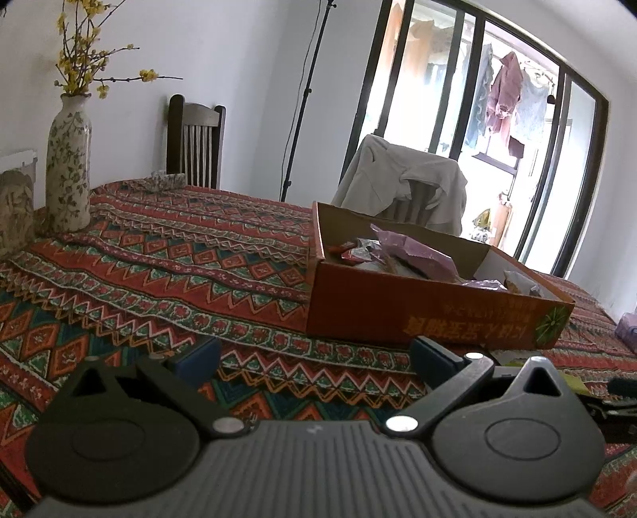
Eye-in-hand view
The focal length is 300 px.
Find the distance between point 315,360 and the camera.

0.232m

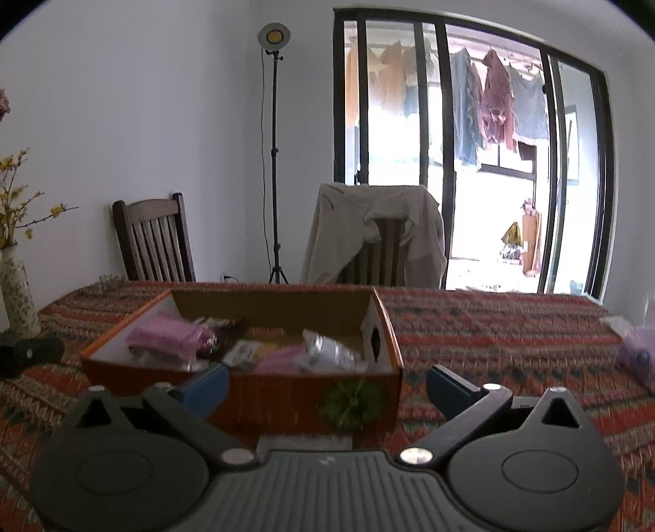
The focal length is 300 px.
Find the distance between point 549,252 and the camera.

1.899m

